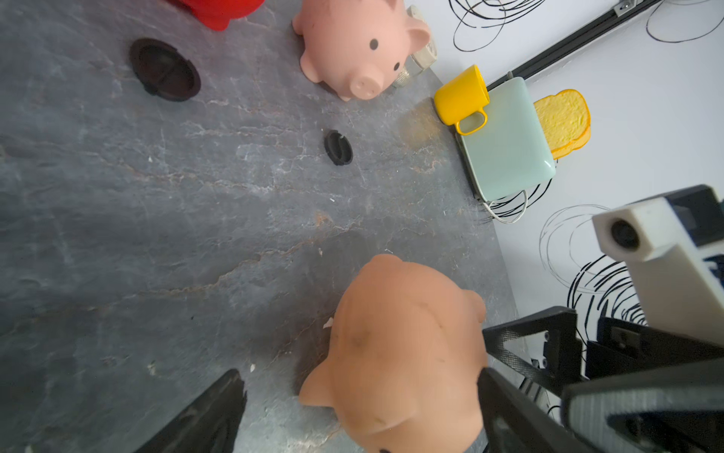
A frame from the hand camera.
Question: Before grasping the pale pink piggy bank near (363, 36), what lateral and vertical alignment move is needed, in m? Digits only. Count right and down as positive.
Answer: [+0.003, -0.127]

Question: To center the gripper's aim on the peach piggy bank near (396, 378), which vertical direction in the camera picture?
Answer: down

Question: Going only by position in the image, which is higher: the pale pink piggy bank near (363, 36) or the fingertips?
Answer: the pale pink piggy bank near (363, 36)

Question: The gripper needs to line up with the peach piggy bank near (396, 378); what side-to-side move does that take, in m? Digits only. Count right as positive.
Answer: +0.018

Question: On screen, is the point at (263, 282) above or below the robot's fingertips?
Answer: above

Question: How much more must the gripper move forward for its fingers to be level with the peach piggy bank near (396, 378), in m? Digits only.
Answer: 0.019

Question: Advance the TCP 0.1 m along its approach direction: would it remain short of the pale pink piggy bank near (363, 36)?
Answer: yes

